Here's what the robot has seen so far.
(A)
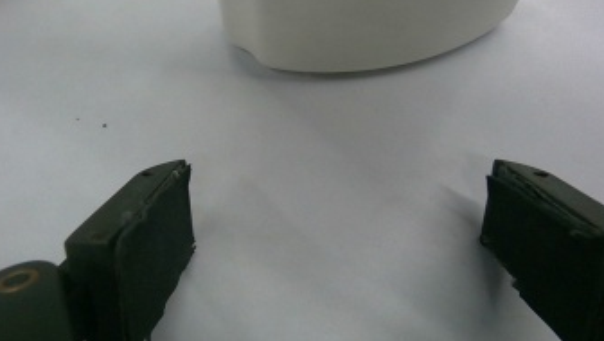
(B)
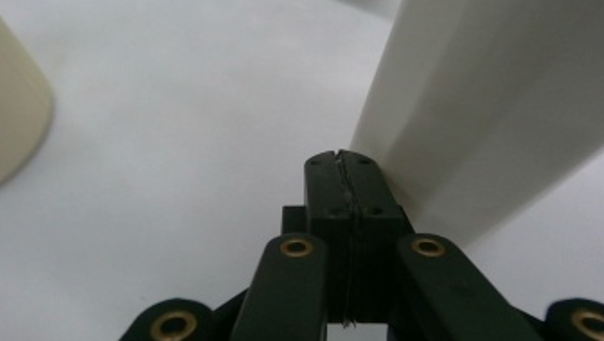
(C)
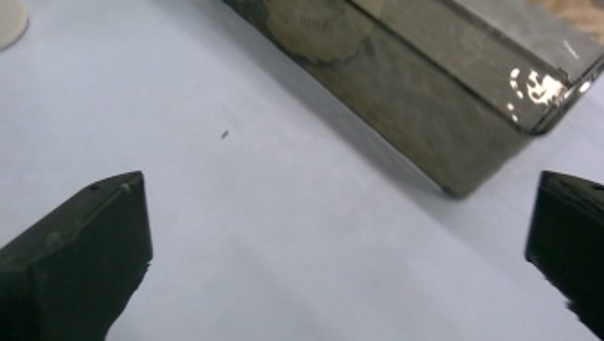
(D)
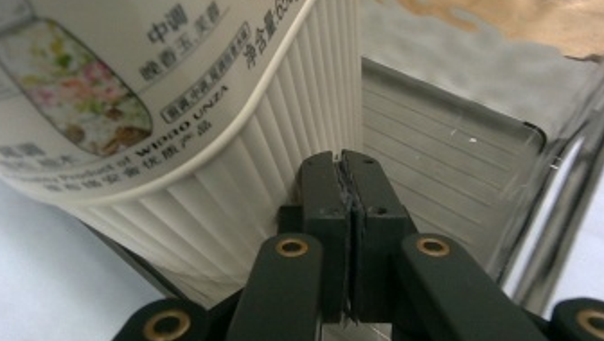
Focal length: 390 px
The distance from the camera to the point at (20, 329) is 6.8 inches.
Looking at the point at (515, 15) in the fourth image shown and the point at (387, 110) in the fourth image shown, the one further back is the point at (387, 110) in the fourth image shown.
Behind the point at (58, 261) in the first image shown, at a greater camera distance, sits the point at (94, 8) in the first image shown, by 1.6 inches.
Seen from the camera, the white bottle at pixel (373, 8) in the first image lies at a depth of 4.0 inches.
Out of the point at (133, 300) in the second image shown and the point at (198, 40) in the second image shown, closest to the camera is the point at (133, 300) in the second image shown.
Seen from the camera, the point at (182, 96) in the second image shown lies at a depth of 6.7 inches.
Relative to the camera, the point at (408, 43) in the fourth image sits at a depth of 7.6 inches.
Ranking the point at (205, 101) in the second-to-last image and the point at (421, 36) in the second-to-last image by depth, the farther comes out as the point at (421, 36) in the second-to-last image.
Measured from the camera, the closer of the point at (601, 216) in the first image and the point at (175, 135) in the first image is the point at (601, 216) in the first image.
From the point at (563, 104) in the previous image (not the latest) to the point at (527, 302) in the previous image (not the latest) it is 4.2 inches.
